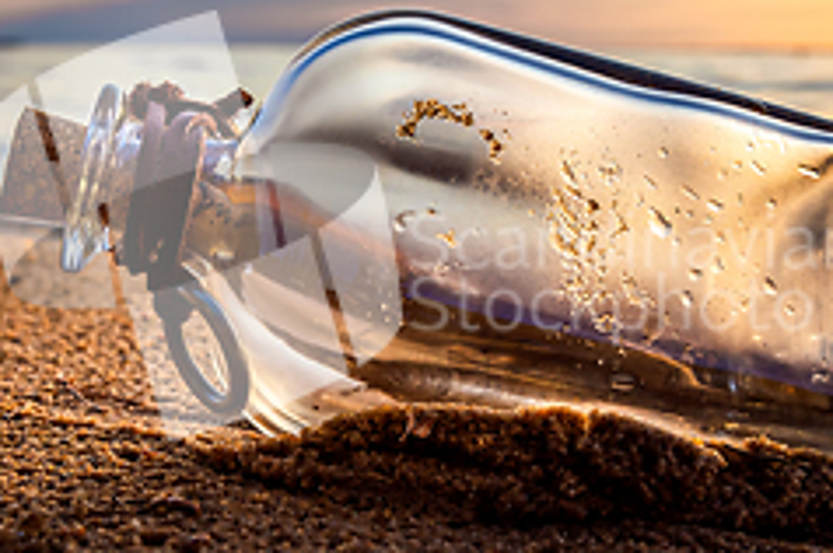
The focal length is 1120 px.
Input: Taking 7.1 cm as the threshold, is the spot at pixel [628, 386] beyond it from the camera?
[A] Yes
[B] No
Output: [A]
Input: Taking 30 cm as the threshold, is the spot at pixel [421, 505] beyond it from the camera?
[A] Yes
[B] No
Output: [B]
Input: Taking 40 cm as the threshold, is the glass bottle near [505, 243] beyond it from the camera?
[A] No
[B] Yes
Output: [A]
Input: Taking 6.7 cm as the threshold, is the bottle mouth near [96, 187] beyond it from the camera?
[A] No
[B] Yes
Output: [B]
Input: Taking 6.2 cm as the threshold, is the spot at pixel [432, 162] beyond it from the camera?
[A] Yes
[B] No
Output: [A]
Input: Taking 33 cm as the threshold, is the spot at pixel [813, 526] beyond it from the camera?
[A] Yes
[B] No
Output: [B]
